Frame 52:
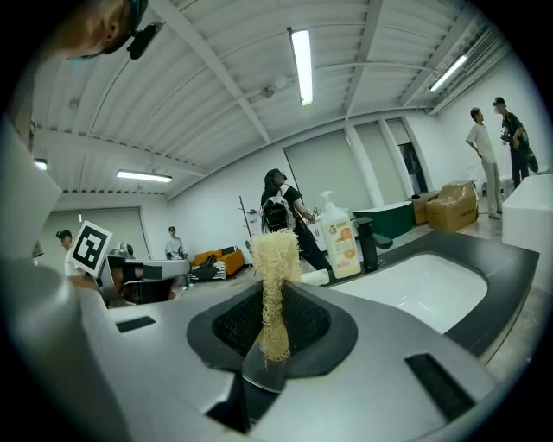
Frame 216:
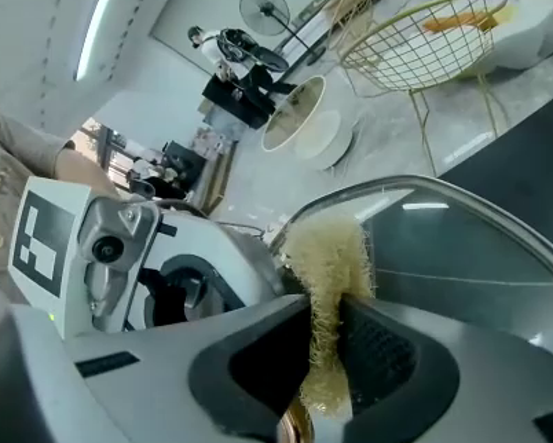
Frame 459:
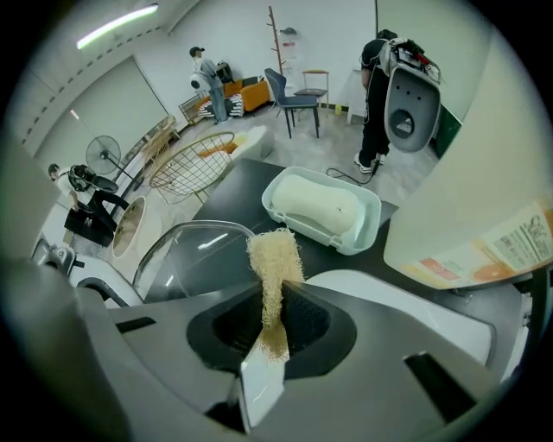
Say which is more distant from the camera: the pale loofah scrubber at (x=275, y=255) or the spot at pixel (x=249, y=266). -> the spot at pixel (x=249, y=266)
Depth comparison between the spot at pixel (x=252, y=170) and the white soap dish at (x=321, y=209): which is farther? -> the spot at pixel (x=252, y=170)
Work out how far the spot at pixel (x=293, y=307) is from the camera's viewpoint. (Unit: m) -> around 0.07 m
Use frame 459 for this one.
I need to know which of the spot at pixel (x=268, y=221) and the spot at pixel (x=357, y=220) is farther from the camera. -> the spot at pixel (x=268, y=221)
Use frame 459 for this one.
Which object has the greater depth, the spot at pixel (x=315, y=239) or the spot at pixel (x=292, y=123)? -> the spot at pixel (x=292, y=123)
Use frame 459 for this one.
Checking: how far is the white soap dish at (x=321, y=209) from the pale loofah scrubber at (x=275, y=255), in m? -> around 0.07 m
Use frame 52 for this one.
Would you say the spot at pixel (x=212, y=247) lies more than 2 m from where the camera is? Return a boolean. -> true
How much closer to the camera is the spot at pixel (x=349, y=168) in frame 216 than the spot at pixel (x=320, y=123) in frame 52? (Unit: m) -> 1.26 m
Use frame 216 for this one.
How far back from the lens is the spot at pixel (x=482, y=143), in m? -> around 0.58 m
